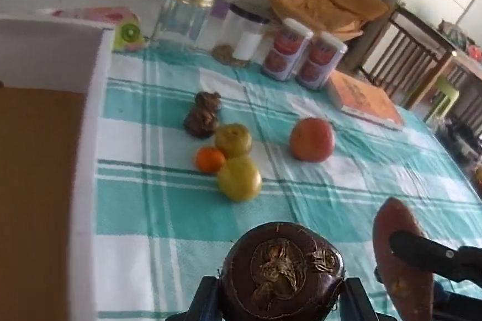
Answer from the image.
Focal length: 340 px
- A bar sliding in from the right side of the image would reach which one last, the small orange located at 207,160 or the dark brown round fruit located at 281,272?
= the small orange
- Scanning this photo from bottom to top, which of the small orange located at 207,160 or the orange book do you reach last?
= the orange book
- If the wrist camera were aimed at the orange book, which way should it pan to aim at the dark brown round fruit located at 281,272, right or left?
= left
- Panning which way, right or left, would be sensible if you want the orange book centred in the shot?
= right
- If the large red-orange fruit located at 312,138 and the orange book swapped places, would the large red-orange fruit located at 312,138 end up farther from the camera than it is now?
= yes
